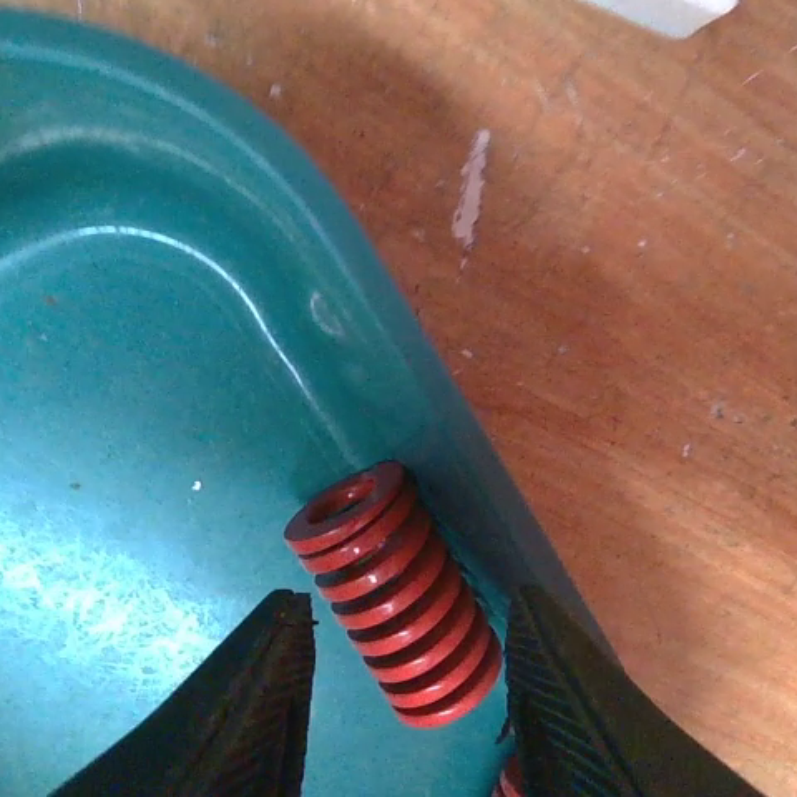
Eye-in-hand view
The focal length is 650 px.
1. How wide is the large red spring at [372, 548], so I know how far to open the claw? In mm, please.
26
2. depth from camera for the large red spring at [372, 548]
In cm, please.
13.0
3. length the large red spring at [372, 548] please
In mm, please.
56
